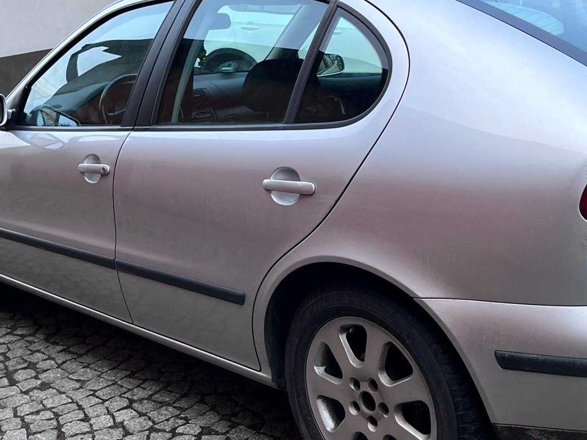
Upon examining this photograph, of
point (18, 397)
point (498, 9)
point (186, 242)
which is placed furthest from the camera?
point (18, 397)

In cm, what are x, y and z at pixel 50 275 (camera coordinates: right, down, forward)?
(-102, 23, 393)

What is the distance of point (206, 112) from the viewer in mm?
3154

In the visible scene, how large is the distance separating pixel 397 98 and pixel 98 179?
4.62 ft

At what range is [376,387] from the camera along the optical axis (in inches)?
105

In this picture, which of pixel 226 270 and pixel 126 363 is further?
pixel 126 363

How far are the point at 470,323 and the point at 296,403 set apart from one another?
81cm

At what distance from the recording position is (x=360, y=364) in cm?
268

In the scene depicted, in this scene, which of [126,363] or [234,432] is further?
[126,363]

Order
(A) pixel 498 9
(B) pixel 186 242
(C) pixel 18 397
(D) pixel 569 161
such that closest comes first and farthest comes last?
(D) pixel 569 161 < (A) pixel 498 9 < (B) pixel 186 242 < (C) pixel 18 397

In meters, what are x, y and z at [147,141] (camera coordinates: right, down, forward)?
(-0.52, -0.28, 3.30)

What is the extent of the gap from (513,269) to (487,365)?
27 cm

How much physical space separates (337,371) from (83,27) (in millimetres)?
1945

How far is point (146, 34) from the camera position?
11.5ft

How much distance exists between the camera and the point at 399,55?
8.47ft

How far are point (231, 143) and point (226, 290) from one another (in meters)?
0.48

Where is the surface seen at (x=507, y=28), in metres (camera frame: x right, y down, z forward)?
(0.59, -0.52, 2.49)

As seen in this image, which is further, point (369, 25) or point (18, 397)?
point (18, 397)

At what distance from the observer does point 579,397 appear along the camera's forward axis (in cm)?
223

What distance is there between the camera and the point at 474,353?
2353 mm

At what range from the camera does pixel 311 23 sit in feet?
9.51

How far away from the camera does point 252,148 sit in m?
2.89

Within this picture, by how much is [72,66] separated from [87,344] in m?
1.30
